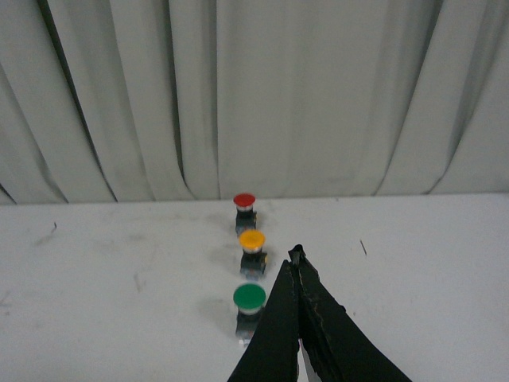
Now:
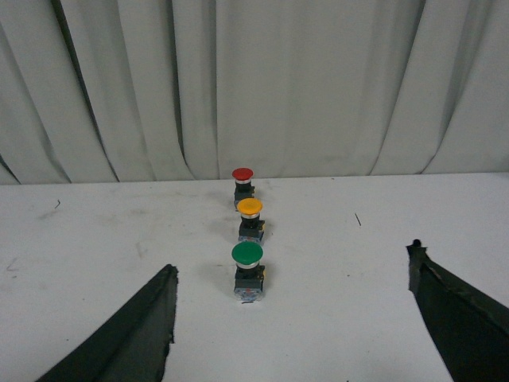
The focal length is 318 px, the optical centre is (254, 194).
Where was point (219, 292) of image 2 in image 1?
[221, 333]
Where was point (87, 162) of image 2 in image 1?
[84, 183]
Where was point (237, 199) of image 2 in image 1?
[239, 228]
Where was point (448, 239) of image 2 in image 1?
[457, 271]
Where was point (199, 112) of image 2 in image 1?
[199, 134]
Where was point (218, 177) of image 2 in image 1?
[219, 197]
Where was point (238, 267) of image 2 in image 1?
[241, 312]
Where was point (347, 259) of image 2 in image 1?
[353, 294]
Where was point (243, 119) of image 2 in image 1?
[245, 141]
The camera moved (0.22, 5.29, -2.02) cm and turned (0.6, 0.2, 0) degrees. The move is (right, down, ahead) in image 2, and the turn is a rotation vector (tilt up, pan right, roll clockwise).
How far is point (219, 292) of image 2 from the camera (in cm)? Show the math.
Match in image 1: (221, 333)
Lens distortion: small
With the camera's turn undone = (221, 333) rotated by (-0.6, -0.2, 0) degrees = (220, 337)
Shift in y = 337 - 292 = 45 px
Pixels from centre = 337 - 194 = 143 px
Depth = (focal length × move down - pixels from centre × move ahead) / shift = (318 × 5.29 - 143 × (-2.02)) / 45 = (1682.22 - (-288.86)) / 45 = 1971.08 / 45 = 43.8 cm
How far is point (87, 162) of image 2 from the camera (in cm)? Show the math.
Match in image 1: (84, 183)
Lens distortion: small
With the camera's turn undone = (84, 183) rotated by (-0.6, -0.2, 0) degrees = (83, 186)
Shift in y = 186 - 162 = 24 px
Pixels from centre = 186 - 194 = -8 px
Depth = (focal length × move down - pixels from centre × move ahead) / shift = (318 × 5.29 - (-8) × (-2.02)) / 24 = (1682.22 - 16.16) / 24 = 1666.06 / 24 = 69.4 cm
